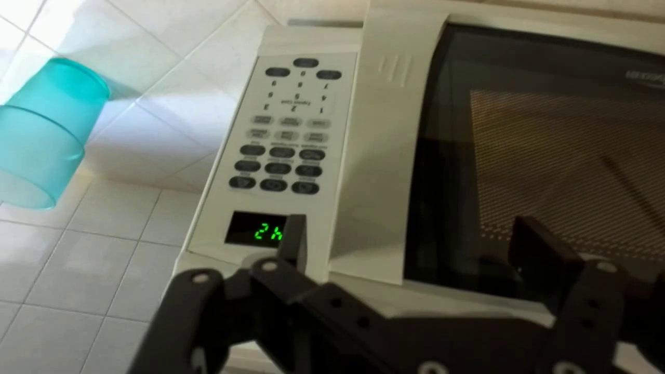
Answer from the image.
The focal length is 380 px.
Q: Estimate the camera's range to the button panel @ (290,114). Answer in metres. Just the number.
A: 0.249
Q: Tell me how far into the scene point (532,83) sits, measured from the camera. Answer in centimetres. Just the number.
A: 25.2
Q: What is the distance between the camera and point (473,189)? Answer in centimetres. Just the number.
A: 20.7
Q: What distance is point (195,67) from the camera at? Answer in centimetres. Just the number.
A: 38.0
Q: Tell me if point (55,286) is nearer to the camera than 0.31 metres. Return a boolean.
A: false
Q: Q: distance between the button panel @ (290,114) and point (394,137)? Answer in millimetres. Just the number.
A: 79
